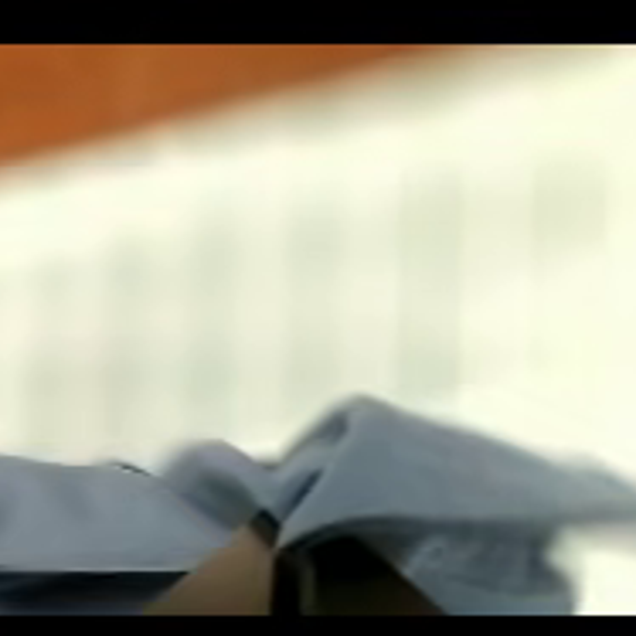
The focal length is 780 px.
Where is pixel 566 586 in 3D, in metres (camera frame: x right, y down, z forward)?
(0.133, 0.144, 0.415)

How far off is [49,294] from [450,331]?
0.336 m

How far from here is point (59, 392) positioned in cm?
60.4

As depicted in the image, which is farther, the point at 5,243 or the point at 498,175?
the point at 5,243

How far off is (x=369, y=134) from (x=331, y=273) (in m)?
0.095

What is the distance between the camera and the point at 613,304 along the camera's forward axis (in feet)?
1.418

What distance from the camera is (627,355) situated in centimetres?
42.7

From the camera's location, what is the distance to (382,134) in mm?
520

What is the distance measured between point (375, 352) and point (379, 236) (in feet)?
0.243

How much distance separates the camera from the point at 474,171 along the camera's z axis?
484 mm

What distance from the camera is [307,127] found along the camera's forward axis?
0.547m

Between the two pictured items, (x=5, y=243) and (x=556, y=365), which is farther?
(x=5, y=243)

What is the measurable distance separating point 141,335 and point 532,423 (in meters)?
0.292

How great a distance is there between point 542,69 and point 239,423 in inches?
11.54

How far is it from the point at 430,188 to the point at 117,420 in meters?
0.282

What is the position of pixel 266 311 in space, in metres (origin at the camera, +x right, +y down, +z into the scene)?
(-0.035, -0.005, 0.534)

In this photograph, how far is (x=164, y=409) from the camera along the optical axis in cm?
55.9

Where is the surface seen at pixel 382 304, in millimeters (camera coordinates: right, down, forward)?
(41, -8, 496)

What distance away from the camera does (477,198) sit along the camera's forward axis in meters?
0.478

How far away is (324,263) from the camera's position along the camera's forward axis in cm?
51.9
